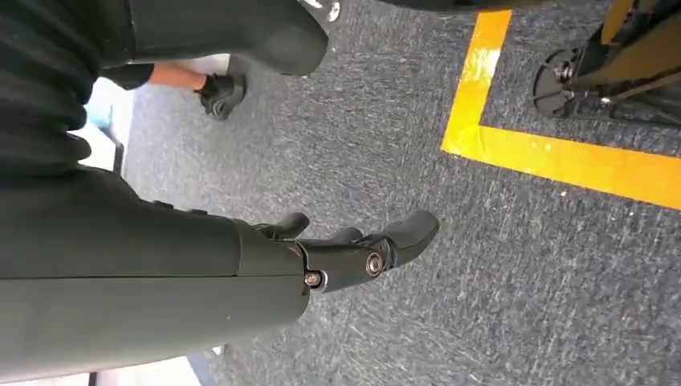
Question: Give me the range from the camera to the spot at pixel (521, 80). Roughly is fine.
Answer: 422 mm

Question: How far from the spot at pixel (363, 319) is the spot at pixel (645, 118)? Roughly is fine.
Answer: 468 mm

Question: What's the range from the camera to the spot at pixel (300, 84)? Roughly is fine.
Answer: 744 mm

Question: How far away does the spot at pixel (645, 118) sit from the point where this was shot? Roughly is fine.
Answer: 335 mm

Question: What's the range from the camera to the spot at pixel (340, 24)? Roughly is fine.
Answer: 658 mm

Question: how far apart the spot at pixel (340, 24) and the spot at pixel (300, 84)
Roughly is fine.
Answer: 148 mm

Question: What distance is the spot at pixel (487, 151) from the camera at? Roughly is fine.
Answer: 450 mm

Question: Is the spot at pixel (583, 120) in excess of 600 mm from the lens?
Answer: no

